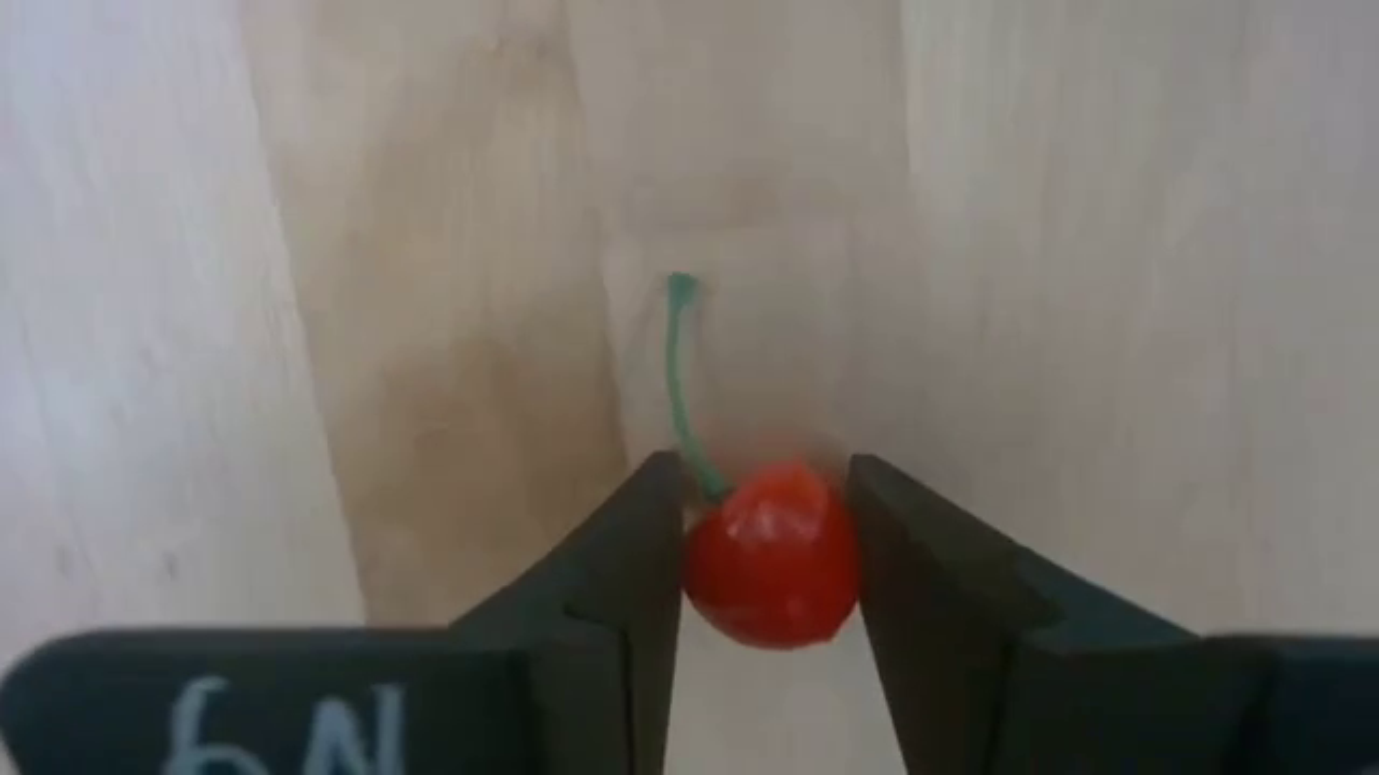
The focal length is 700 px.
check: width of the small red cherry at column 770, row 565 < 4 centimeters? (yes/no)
Yes.
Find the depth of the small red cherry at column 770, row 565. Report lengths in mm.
95
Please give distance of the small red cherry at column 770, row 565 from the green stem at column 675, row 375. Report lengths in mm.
33
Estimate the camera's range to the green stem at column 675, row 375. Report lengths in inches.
4.3
